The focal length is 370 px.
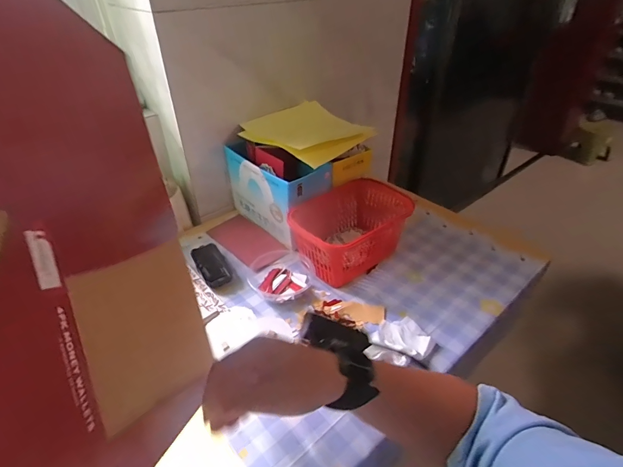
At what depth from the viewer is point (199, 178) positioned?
0.774m

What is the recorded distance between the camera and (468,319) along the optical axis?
0.601 meters

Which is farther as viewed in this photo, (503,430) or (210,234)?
(210,234)

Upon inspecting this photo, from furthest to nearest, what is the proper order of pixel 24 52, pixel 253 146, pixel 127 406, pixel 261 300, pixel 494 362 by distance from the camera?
1. pixel 494 362
2. pixel 253 146
3. pixel 261 300
4. pixel 127 406
5. pixel 24 52

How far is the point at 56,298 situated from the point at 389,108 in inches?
67.88

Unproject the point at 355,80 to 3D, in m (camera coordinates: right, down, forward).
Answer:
(0.215, -0.743, 1.778)

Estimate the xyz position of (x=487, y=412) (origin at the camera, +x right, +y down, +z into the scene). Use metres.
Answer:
(0.169, 0.173, 0.353)

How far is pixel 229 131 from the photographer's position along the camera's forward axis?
79.2 cm

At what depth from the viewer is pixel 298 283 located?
646 millimetres

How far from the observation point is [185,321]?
1.411 ft

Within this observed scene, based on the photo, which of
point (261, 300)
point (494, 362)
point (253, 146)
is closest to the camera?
point (261, 300)

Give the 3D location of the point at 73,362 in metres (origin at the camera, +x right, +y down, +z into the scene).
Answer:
(-0.149, 0.081, 0.229)

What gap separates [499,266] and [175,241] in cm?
58.8

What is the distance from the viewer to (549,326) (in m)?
1.567

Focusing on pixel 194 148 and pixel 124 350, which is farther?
pixel 194 148

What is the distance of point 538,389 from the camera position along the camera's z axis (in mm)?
1612

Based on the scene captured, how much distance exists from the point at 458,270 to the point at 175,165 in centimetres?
63.3

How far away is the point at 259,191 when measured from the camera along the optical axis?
73.8cm

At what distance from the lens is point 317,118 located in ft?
2.649

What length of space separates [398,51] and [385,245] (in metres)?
1.094

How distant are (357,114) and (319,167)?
4.381 feet

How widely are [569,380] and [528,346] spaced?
208mm

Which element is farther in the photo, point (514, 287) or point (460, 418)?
point (514, 287)
